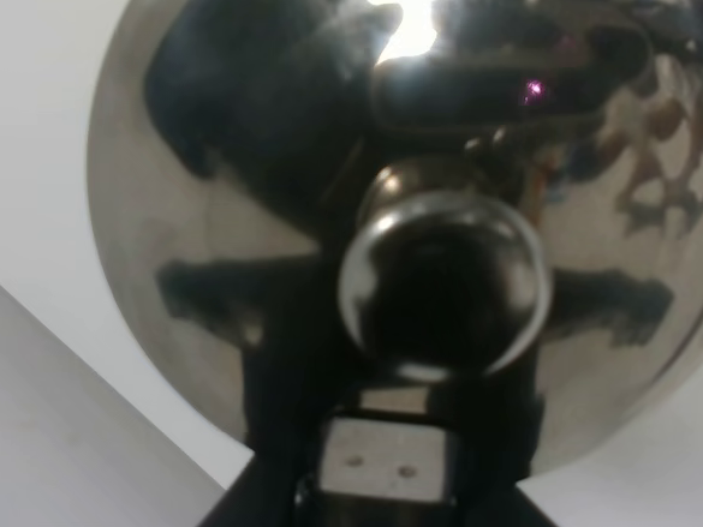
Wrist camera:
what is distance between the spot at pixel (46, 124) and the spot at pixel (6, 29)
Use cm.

4.0 centimeters

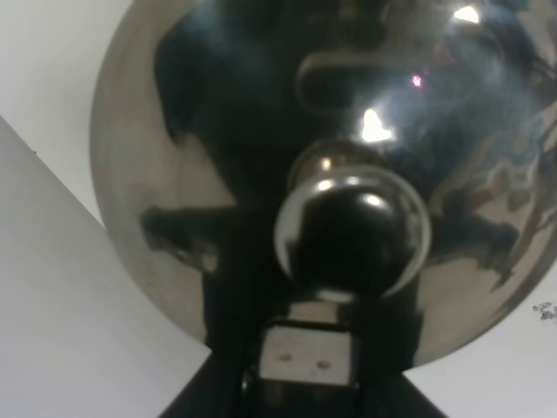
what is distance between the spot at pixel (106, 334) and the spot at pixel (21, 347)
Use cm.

6.0 centimeters

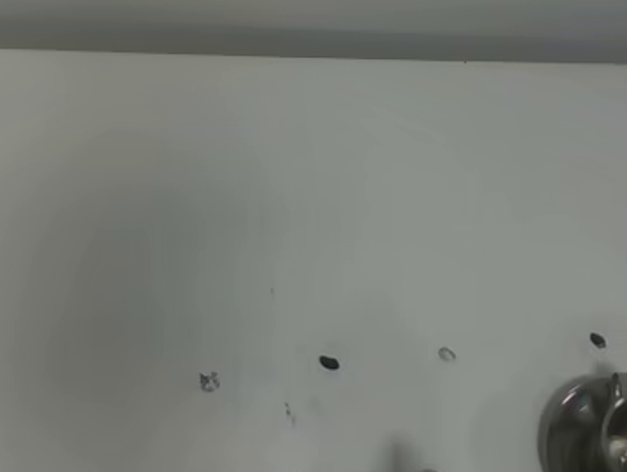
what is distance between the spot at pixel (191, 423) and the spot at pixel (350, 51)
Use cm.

29.2 centimeters

